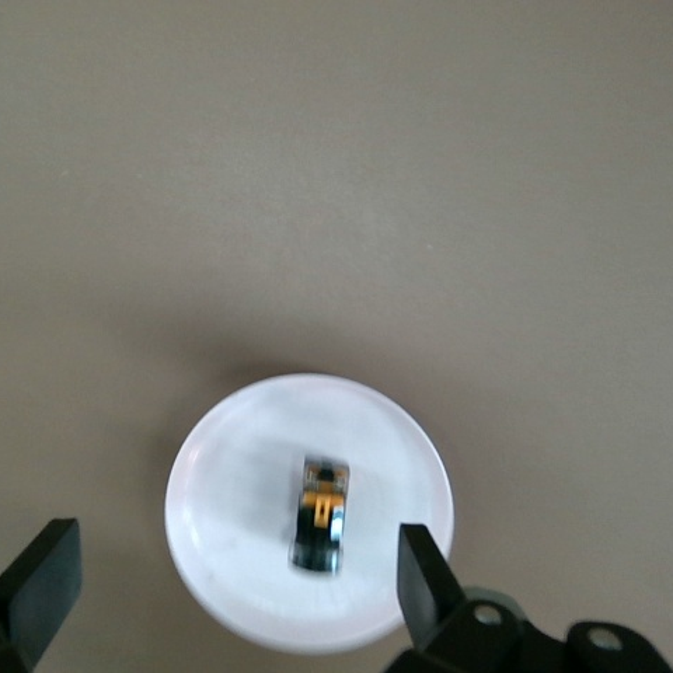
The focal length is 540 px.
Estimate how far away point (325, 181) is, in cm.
34.4
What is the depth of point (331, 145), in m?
0.341
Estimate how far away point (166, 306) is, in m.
0.357
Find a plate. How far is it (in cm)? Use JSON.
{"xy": [234, 487], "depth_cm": 35.7}
